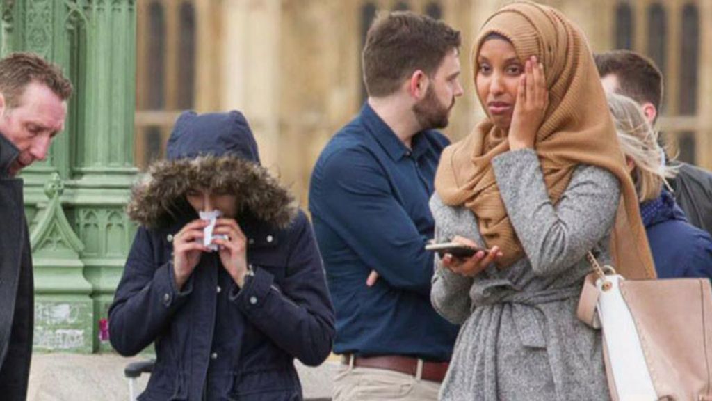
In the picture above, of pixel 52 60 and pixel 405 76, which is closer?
pixel 405 76

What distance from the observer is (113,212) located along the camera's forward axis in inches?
691

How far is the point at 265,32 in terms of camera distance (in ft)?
253

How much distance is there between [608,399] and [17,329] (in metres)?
1.59

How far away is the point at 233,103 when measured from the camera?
7615 cm

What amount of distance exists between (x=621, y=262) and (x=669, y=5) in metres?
67.8

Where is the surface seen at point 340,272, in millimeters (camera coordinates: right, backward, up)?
(-38, -14181, -175)

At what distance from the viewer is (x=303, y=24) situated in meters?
79.1

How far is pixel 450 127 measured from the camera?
7436 cm

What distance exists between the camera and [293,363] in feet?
43.0

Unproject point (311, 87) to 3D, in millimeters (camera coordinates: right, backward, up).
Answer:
(-597, -78803, 1528)

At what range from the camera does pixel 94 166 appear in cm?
1777

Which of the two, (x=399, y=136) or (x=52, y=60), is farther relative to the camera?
(x=52, y=60)

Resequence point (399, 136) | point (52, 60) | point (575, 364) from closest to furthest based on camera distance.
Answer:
point (575, 364), point (399, 136), point (52, 60)

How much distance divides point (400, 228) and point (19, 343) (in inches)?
54.5

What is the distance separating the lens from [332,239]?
14.2 meters

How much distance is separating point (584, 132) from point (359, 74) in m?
65.7

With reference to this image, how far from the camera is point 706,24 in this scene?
261 feet

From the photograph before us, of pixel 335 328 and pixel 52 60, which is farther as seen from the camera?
pixel 52 60

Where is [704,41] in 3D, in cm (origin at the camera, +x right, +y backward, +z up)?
(476, -7967, 217)

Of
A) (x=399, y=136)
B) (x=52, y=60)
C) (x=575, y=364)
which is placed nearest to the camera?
(x=575, y=364)

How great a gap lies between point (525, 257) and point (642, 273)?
31 cm

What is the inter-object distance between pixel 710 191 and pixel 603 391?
12.6ft
